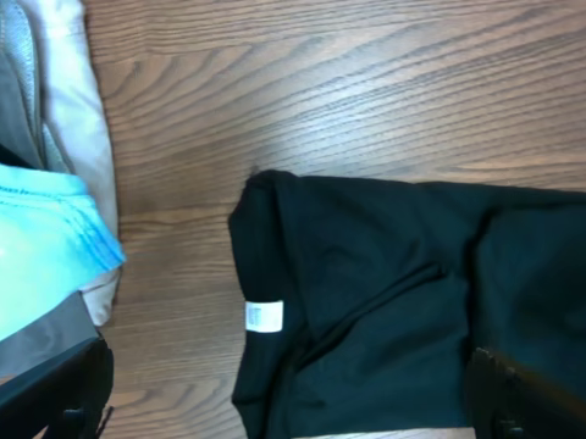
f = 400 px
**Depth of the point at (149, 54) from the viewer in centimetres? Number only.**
31.6

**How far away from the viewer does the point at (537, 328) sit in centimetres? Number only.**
34.1

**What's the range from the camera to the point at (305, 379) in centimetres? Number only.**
34.3

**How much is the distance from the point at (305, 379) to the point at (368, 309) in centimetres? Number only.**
8.2

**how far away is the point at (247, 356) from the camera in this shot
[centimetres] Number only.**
35.2

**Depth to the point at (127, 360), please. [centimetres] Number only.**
35.7

